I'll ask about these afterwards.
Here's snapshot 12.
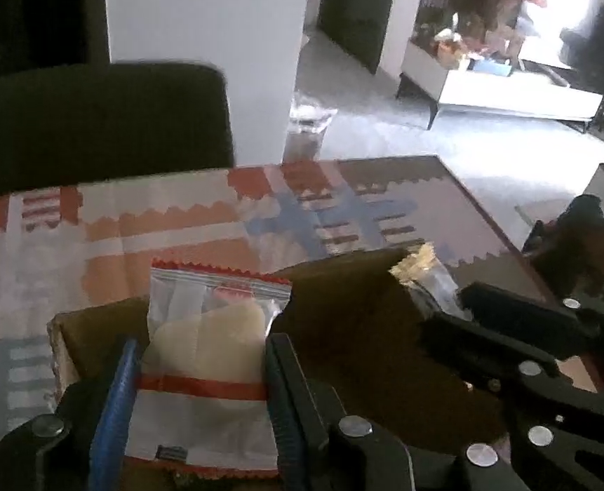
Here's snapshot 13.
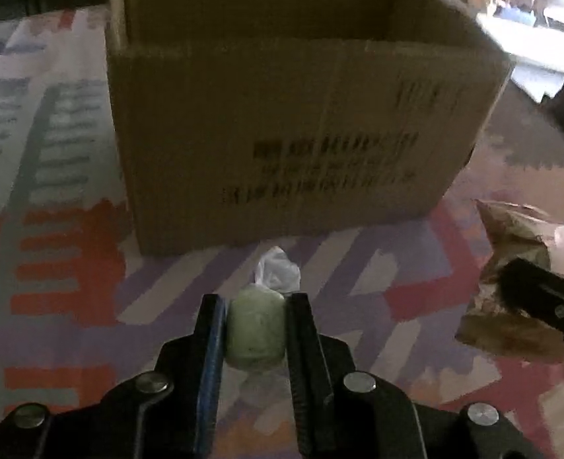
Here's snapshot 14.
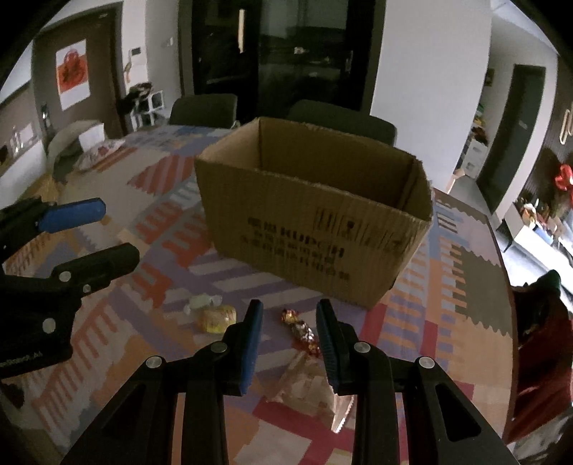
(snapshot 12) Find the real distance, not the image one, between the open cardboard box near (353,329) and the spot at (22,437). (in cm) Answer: Roughly 30.4 cm
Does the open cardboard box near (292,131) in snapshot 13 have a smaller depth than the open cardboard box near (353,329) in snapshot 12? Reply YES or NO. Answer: YES
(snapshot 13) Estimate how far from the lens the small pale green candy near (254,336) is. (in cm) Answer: Roughly 11.7 cm
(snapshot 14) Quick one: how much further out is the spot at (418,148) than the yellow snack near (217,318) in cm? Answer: Roughly 83.1 cm
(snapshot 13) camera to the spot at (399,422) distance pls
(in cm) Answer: Roughly 6.6 cm
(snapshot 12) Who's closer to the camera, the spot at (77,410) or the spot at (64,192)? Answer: The spot at (77,410)
